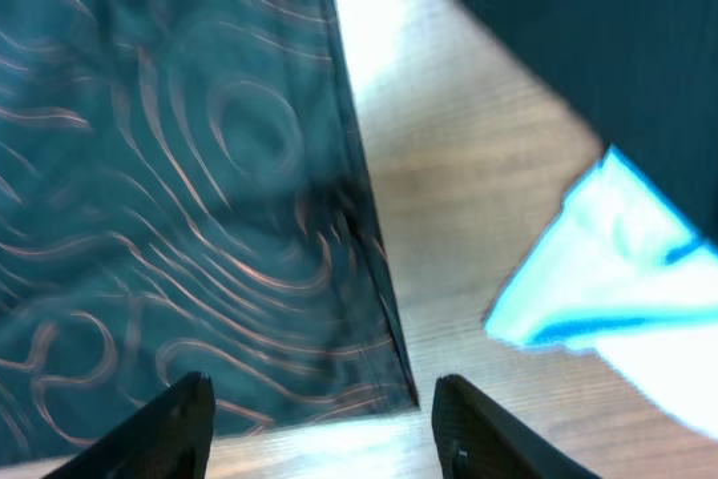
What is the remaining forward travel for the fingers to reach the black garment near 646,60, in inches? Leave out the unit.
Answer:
4.4
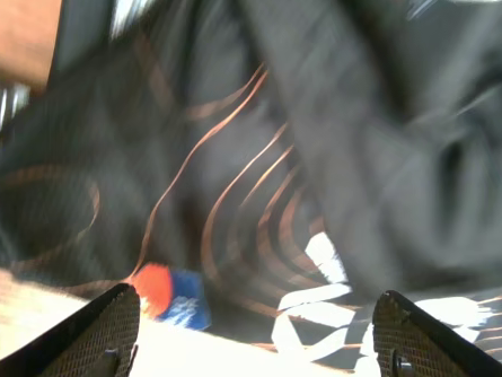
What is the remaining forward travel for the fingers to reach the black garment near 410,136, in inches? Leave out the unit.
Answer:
2.7
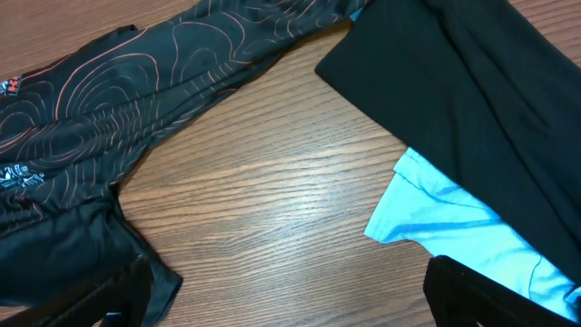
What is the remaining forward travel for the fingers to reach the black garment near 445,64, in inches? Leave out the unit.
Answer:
9.7
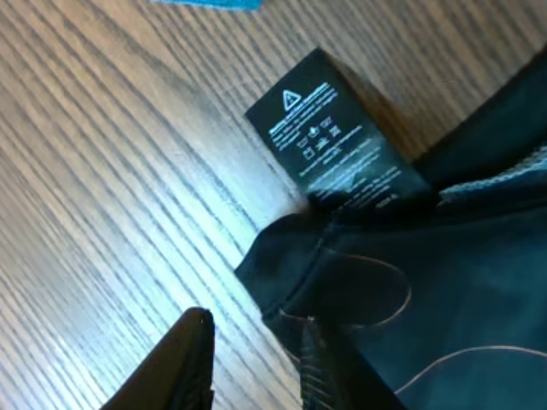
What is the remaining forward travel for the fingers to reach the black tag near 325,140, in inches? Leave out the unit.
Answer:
2.3
